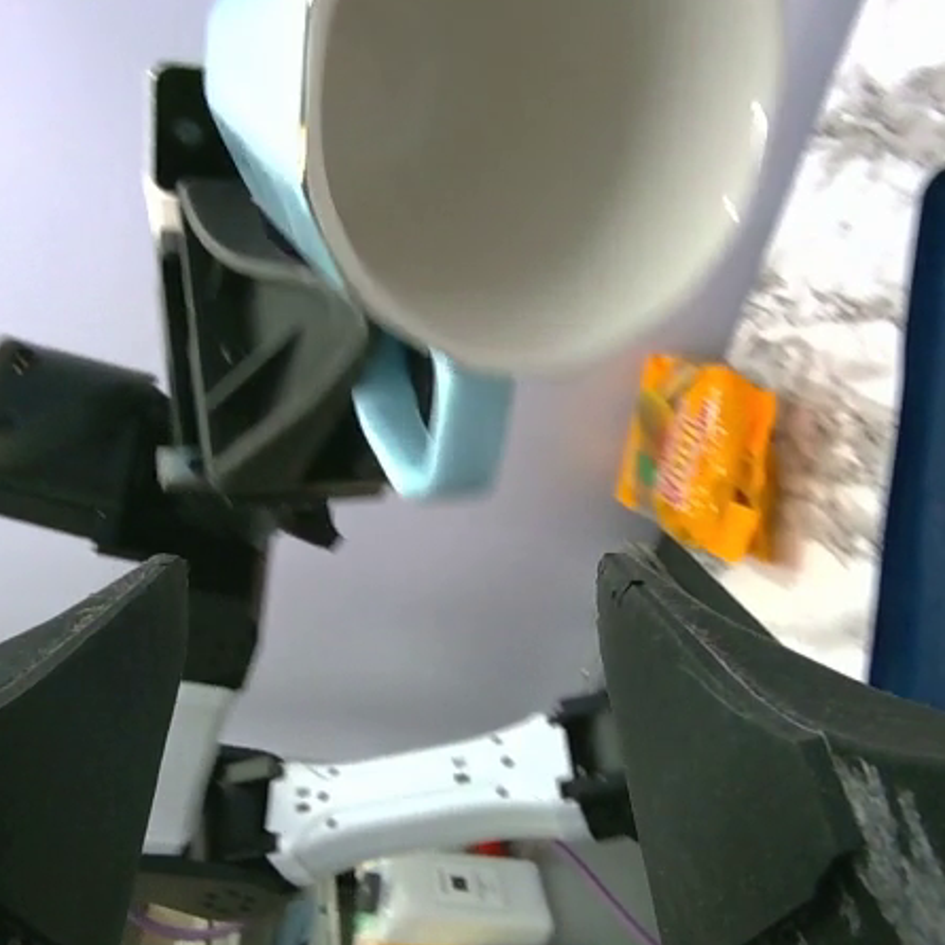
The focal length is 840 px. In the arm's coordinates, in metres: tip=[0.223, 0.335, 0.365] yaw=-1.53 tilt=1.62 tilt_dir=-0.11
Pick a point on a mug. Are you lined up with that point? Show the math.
Mug: pixel (501, 143)
Going straight down, the gripper lands: right of the picture
Gap right in the picture ≈ 0.066 m (measured in the arm's xy plane; from this camera angle, the point appears left of the landing spot)
Gap up in the picture ≈ 0.038 m
Picture right, in the arm's axes = (cos(yaw), sin(yaw)) = (cos(-1.53), sin(-1.53)) = (0.041, -0.999)
Picture up, in the arm's axes = (-sin(yaw), cos(yaw)) = (0.999, 0.041)
Move = gap right × picture right + gap up × picture up = 0.066 × (0.041, -0.999) + 0.038 × (0.999, 0.041) = (0.041, -0.064) m
Target = tip + move = (0.223, 0.335) + (0.041, -0.064) = (0.264, 0.271) m
Distance to move = √(0.041² + (-0.064)²) = 0.076 m
Lined up (within 0.02 m)? 0.076 ≥ 0.02, so no
